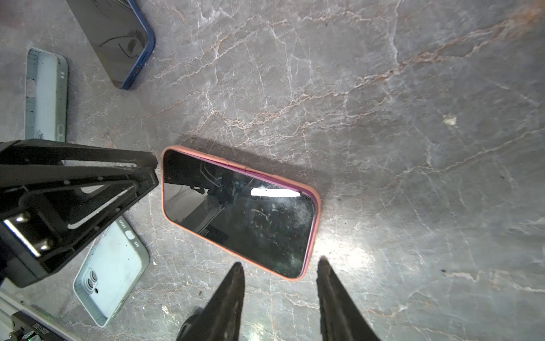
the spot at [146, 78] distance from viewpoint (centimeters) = 19.9
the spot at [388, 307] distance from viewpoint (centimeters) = 13.8
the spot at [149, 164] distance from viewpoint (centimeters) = 17.3
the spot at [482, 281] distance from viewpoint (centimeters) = 11.7
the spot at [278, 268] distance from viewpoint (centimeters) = 15.5
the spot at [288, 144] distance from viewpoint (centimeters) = 15.2
